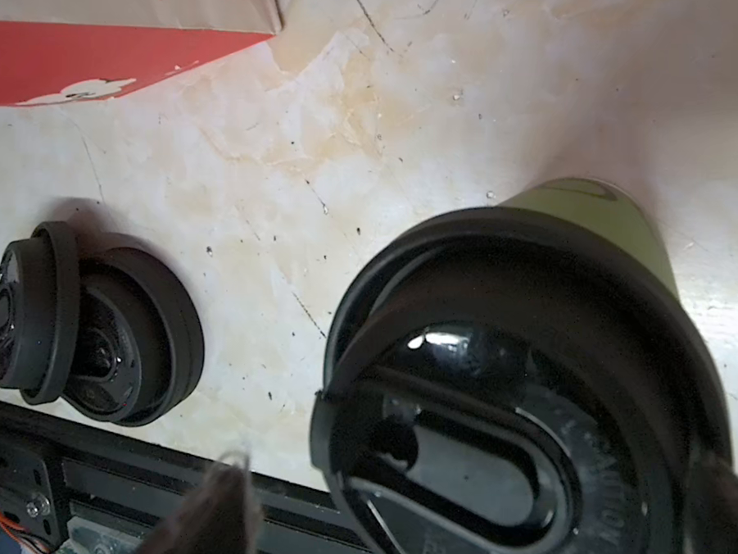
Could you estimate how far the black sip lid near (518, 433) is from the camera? 102 mm
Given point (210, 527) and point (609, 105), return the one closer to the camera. point (210, 527)
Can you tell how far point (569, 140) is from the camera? 196 mm
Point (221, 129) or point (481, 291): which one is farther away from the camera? point (221, 129)
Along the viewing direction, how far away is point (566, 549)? 105 mm
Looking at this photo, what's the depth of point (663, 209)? 188 mm
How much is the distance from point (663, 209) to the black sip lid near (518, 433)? 128 mm
